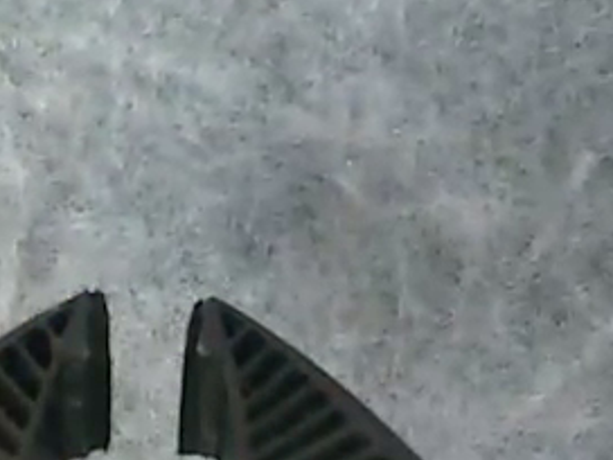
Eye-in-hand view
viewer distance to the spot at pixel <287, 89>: 17.4 cm
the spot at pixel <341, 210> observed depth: 17.6 cm
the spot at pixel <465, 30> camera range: 17.8 cm
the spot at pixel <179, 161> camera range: 17.1 cm
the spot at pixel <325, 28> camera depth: 17.4 cm
